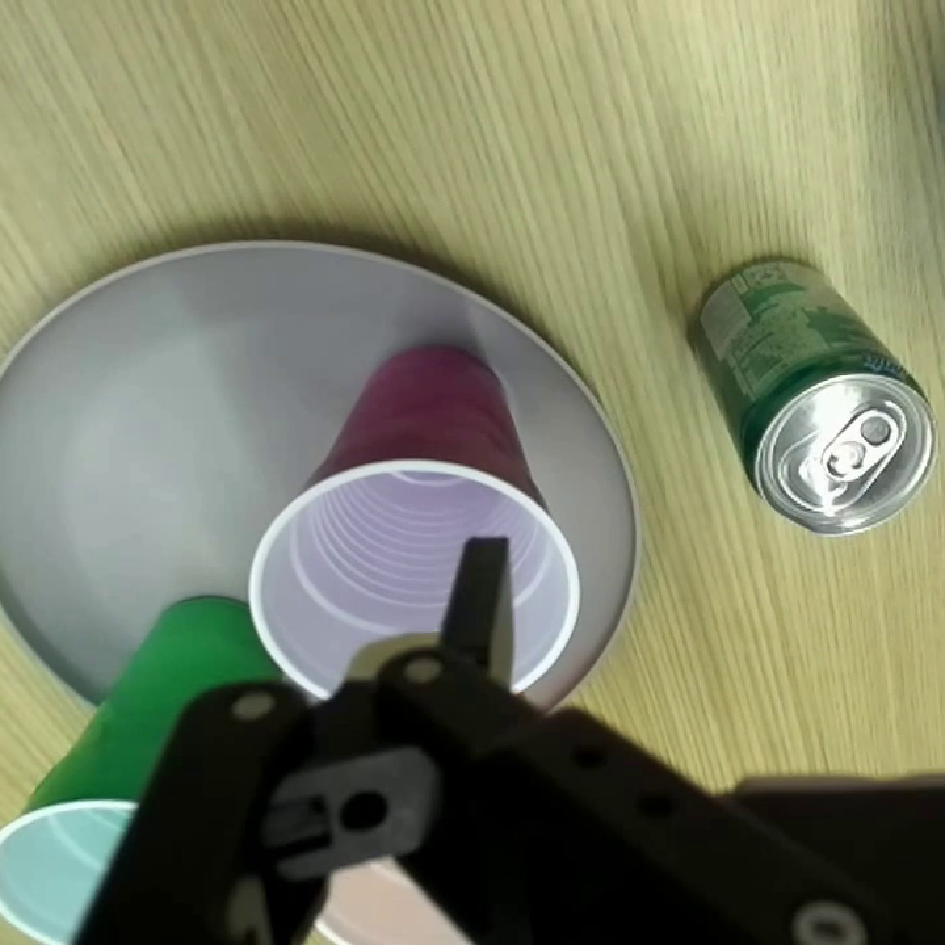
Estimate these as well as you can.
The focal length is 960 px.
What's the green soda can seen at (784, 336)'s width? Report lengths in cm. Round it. Probably around 6 cm.
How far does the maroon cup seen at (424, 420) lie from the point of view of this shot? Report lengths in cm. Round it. 29 cm, roughly.
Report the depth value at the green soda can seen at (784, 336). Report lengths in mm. Close to 296 mm.
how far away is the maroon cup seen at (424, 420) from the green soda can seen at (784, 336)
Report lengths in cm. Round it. Around 11 cm, point to point.
